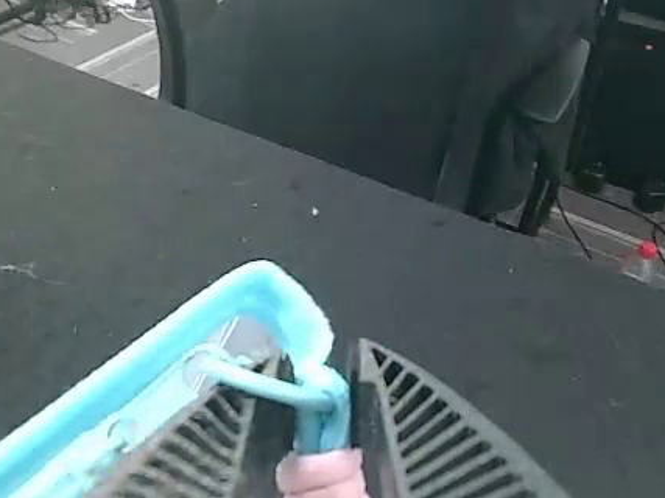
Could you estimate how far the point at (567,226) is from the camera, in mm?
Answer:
The point at (567,226) sits about 1221mm away.
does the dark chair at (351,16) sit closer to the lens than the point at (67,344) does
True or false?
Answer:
False.
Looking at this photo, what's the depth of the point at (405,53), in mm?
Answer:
Approximately 693mm.
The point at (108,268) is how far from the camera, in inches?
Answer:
Approximately 16.9in.
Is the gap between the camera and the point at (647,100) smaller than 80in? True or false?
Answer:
True.
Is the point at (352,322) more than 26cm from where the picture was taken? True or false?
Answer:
True.
